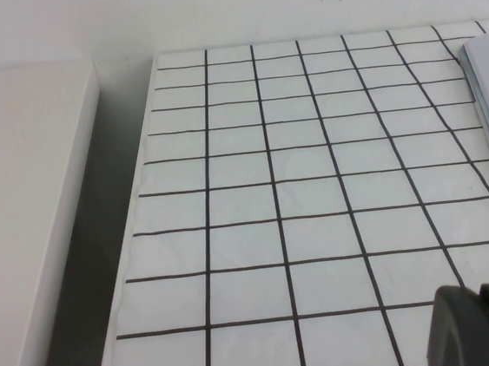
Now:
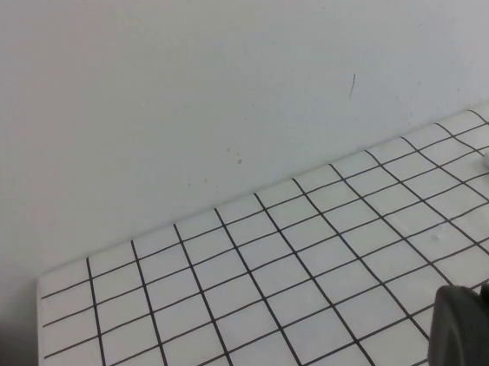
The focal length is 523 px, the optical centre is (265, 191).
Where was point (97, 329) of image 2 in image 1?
[205, 102]
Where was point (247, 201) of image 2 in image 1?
[377, 36]
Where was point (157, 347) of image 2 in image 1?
[260, 126]
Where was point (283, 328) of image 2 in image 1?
[391, 139]
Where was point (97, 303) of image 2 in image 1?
[209, 83]
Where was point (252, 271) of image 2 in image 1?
[368, 90]
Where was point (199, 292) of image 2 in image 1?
[309, 96]
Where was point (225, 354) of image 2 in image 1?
[326, 145]
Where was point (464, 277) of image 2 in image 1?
out of view
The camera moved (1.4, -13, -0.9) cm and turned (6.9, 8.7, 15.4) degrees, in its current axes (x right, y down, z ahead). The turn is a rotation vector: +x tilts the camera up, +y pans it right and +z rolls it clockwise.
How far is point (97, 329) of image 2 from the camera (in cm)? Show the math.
Match in image 1: (205, 102)
Lens distortion: small
Corrected for the turn = (205, 102) rotated by (-6.9, -8.7, -15.4) degrees = (111, 194)
Parallax in y = 194 - 329 = -135 px
Pixels from centre = 194 - 191 = 3 px
Depth = (focal length * move down - pixels from centre * move ahead) / parallax = (523 * (-13) - 3 * (-0.9)) / (-135) = (-6799 - (-2.7)) / (-135) = -6796.3 / (-135) = 50.3 cm
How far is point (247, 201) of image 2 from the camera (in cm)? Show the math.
Match in image 1: (377, 36)
Lens distortion: small
Corrected for the turn = (377, 36) rotated by (-6.9, -8.7, -15.4) degrees = (260, 91)
Parallax in y = 91 - 201 = -110 px
Pixels from centre = 91 - 191 = -100 px
Depth = (focal length * move down - pixels from centre * move ahead) / parallax = (523 * (-13) - (-100) * (-0.9)) / (-110) = (-6799 - 90) / (-110) = -6889 / (-110) = 62.6 cm
